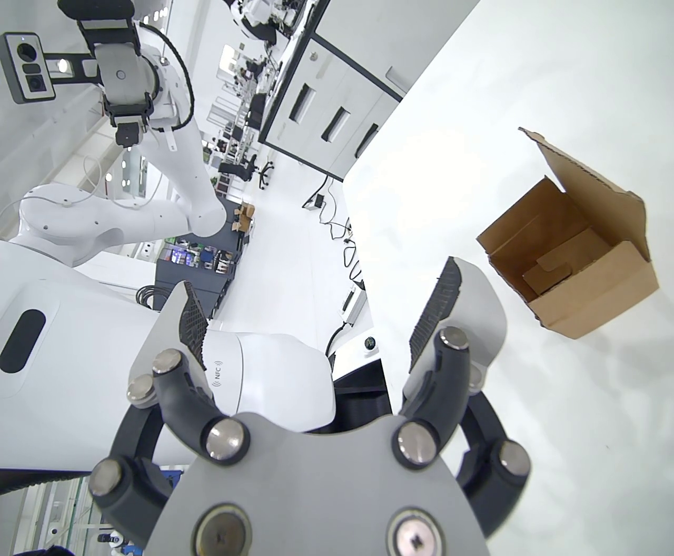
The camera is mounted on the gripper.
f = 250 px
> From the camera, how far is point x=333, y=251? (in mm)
The depth is 1812 mm.
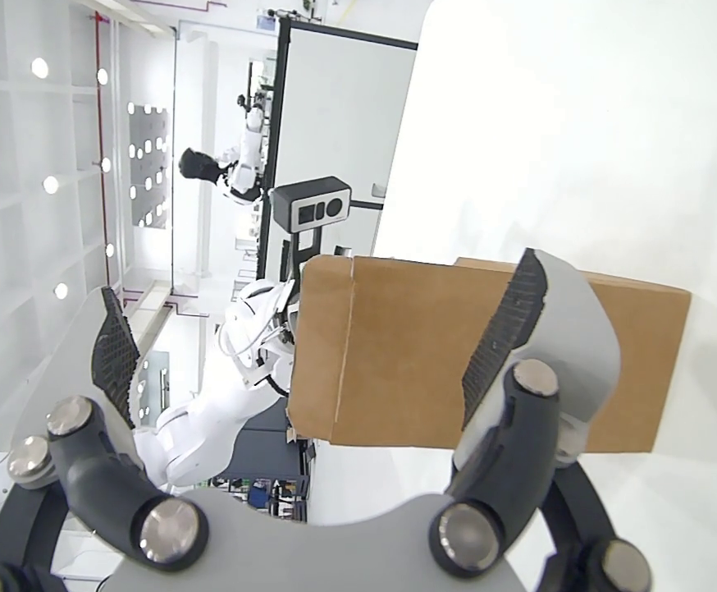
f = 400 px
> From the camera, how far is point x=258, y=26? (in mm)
The depth is 5061 mm.
